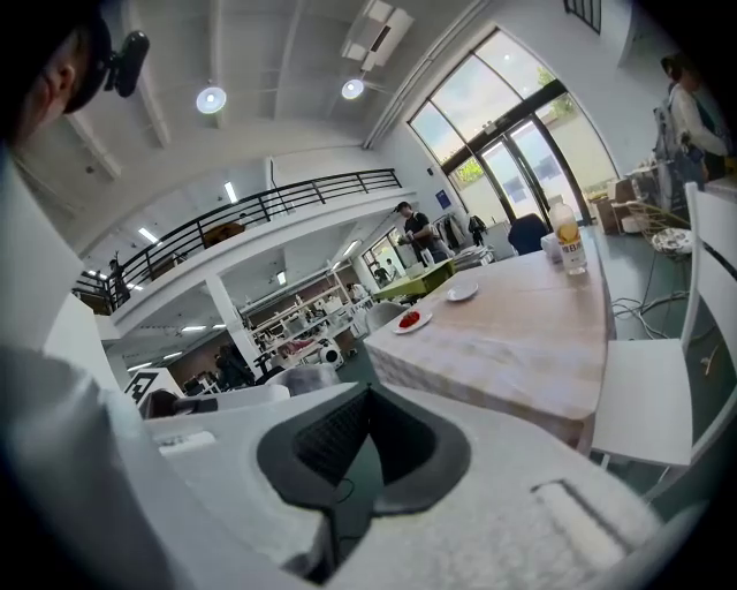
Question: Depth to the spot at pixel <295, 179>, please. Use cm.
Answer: 356 centimetres

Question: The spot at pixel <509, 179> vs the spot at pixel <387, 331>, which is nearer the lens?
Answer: the spot at pixel <387, 331>

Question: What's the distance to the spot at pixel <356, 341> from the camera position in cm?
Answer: 358 centimetres

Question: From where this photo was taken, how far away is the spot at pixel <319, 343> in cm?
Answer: 248 centimetres

